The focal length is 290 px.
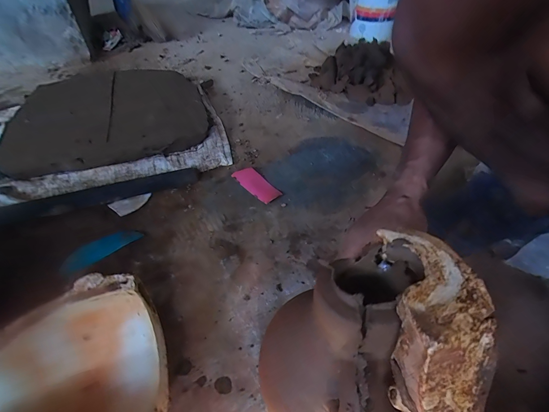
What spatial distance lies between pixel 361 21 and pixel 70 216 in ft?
3.656

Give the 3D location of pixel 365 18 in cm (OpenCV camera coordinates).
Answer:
(33.1, -68.5, 107.0)

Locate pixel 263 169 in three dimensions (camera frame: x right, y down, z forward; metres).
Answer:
(-0.021, -0.074, 0.596)

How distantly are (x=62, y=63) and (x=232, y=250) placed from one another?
102.2 centimetres

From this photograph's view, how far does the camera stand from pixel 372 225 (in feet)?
1.127

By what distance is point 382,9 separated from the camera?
1.041m

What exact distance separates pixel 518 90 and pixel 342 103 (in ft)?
1.948

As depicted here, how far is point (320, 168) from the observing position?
0.608m

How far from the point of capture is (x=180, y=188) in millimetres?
554

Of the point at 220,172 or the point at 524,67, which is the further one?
the point at 220,172

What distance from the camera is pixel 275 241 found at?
472 mm

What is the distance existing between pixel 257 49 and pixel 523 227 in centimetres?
96.2

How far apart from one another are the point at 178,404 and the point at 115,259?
233 mm

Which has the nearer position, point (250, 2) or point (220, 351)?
point (220, 351)

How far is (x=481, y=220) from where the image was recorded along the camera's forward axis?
1.344ft

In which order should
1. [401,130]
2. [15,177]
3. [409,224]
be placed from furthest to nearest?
[401,130] > [15,177] > [409,224]

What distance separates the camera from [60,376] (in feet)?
1.038

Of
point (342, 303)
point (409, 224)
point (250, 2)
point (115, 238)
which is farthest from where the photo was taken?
point (250, 2)

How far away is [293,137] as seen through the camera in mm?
680

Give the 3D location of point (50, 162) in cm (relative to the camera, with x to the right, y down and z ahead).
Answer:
(-43.9, -8.6, 57.3)

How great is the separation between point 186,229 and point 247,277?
5.57 inches

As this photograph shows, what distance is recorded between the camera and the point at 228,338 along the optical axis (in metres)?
0.368

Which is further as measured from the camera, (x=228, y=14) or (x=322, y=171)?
(x=228, y=14)
